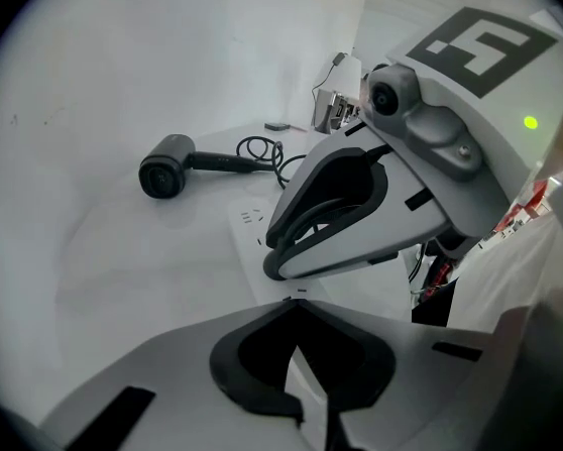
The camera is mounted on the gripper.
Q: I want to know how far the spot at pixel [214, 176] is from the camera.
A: Maybe 26.7 centimetres.
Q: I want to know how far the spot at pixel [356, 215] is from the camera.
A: Maybe 9.1 centimetres.
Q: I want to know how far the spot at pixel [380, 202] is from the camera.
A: Maybe 8.2 centimetres.
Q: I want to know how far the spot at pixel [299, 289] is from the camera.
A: Maybe 14.8 centimetres.
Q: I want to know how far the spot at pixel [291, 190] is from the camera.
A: Maybe 12.5 centimetres.
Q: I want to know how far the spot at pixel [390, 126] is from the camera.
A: Maybe 8.0 centimetres.
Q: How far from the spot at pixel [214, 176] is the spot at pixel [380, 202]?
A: That's roughly 27.4 centimetres.
